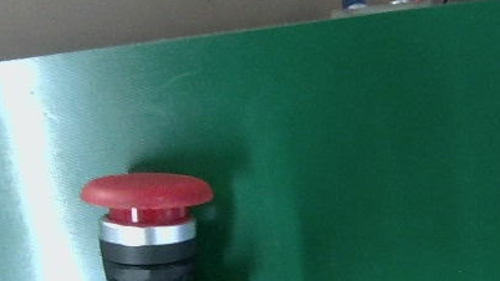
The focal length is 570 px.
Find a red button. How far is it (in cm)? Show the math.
Pixel: (139, 198)
Edge pixels: (82, 199), (210, 199)
Size in the image = 210 - 82 = 128 px
Real size ≈ 3.8 cm
Distance from the camera = focal length * real size / size in the image = 570 * 3.8 / 128 = 16.9 cm
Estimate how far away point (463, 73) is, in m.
0.191
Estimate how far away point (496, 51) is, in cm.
18.9
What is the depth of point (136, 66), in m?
0.189
